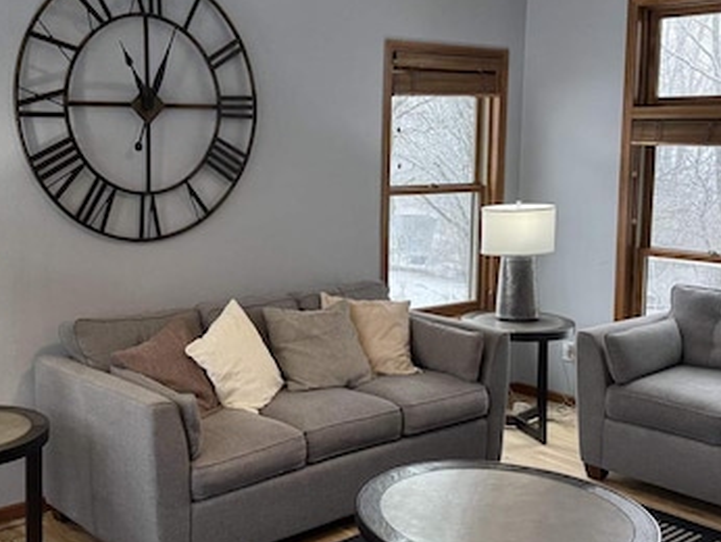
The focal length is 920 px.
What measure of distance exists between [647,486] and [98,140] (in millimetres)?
2968

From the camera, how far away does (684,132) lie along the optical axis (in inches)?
200

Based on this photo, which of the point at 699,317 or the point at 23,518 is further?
the point at 699,317

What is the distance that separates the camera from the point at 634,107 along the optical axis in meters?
5.26

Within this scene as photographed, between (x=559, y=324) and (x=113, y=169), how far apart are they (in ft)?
8.15

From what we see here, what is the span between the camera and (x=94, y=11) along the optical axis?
377 centimetres

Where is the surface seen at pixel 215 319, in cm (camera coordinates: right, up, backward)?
(-64, -22, -404)

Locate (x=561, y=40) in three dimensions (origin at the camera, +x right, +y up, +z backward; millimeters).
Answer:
(1190, 1375, -5577)

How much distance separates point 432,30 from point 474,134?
2.55 feet

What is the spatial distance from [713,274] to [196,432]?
3.15m

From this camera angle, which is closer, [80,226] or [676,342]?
[80,226]

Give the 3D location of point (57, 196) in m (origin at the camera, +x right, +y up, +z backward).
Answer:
(-1.27, 0.31, -3.74)

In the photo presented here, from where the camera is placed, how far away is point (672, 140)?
513 centimetres

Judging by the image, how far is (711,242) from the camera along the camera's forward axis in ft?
16.8

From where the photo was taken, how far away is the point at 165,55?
4033 mm

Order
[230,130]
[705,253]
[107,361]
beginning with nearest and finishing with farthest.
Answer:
1. [107,361]
2. [230,130]
3. [705,253]

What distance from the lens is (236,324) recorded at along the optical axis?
155 inches

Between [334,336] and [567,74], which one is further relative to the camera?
[567,74]

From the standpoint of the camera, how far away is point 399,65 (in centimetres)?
505

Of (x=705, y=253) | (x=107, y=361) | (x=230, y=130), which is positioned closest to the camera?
(x=107, y=361)

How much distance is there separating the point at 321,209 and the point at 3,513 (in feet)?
6.94

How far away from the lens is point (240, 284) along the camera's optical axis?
14.6 ft

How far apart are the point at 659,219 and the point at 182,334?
2906 mm
